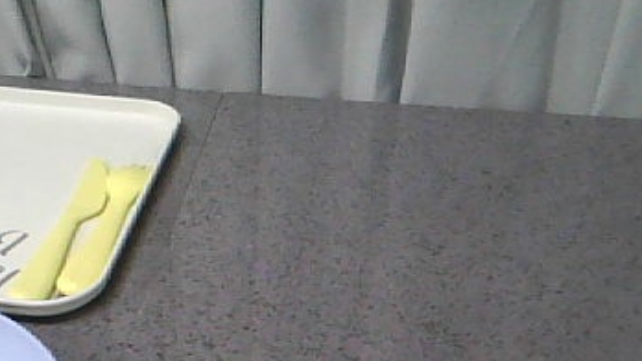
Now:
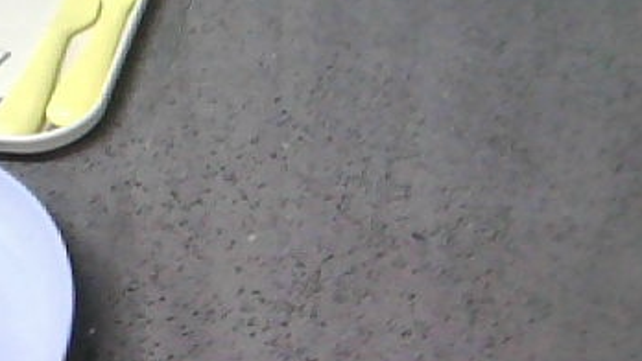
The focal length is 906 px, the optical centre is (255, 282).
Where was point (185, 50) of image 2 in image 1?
[175, 238]
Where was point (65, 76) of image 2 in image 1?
[73, 254]
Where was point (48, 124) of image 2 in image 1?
[57, 292]
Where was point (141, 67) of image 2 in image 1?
[137, 250]
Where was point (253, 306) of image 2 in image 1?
out of view
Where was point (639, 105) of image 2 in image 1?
[549, 303]
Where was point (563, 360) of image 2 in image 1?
out of view
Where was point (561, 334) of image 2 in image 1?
out of view
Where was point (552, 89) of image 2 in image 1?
[479, 286]
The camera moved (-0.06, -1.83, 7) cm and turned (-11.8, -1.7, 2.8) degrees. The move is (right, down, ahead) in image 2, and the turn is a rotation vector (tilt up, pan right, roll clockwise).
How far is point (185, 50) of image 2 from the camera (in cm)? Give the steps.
In image 1: (175, 238)
Lens distortion: small
Without the rotation = (175, 238) rotated by (11.8, 1.7, -2.8) degrees = (193, 50)
Disparity in x = 193 - 185 = 8 px, too small to triangulate
Depth by eye ~ 46.2 cm
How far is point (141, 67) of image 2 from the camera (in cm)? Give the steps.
In image 1: (137, 250)
Lens distortion: small
Without the rotation = (137, 250) rotated by (11.8, 1.7, -2.8) degrees = (155, 65)
Disparity in x = 155 - 141 = 14 px
Pixels from centre = 155 - 255 = -100 px
Depth = (focal length * move right - pixels from centre * move ahead) / disparity = (906 * (-0.06) - (-100) * 7) / 14 = (-54.36 - (-700)) / 14 = 645.64 / 14 = 46.1 cm
